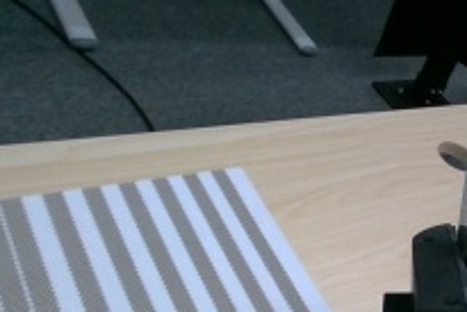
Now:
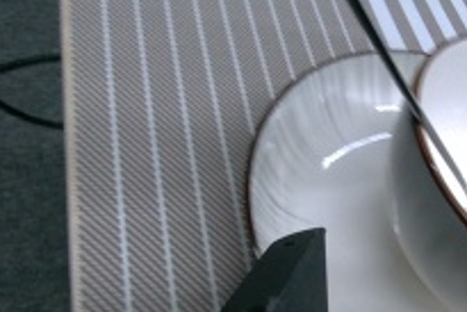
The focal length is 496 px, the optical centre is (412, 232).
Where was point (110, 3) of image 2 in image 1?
out of view
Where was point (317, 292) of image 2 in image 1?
on the gripper
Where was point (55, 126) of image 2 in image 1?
out of view
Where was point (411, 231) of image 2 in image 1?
out of view
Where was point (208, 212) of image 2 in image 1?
out of view
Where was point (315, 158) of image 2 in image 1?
out of view
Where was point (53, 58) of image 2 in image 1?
out of view
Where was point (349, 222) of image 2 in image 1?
out of view
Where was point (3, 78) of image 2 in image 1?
out of view
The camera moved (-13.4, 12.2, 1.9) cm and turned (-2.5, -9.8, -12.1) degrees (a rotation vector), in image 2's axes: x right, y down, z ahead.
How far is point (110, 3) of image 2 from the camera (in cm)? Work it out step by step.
Match in image 1: out of view, so can't triangulate
Depth ≈ 22.0 cm
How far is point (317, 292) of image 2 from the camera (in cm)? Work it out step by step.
Match in image 1: it moves with the camera, so can't triangulate
Depth ≈ 9.3 cm
